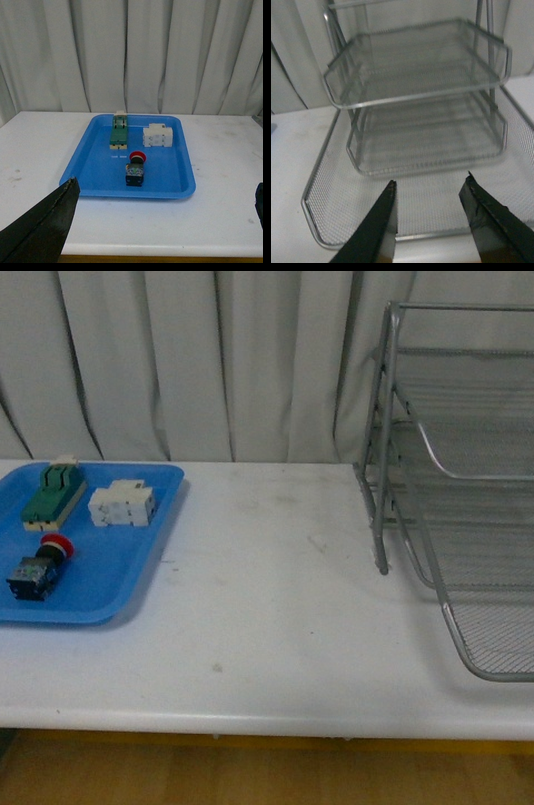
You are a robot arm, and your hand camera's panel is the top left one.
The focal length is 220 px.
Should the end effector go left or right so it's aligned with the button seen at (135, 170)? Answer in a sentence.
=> Horizontally, the button seen at (135, 170) is offset from the gripper to the left.
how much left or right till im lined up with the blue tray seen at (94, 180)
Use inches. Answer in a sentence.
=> Centering the tool tip on the blue tray seen at (94, 180) calls for a sideways translation of 4.6 in to the left.
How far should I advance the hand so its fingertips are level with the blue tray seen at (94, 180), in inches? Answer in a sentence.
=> The along-axis distance from the fingertips to the blue tray seen at (94, 180) works out to 11.2 in.
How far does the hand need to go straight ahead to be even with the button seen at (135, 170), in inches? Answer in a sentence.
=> The fingertips would draw even with the button seen at (135, 170) after a forward move of 11.2 in.
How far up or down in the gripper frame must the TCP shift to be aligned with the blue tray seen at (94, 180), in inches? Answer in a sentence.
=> Relative to where the jaws point in the wrist view, the blue tray seen at (94, 180) is 10.1 in down.
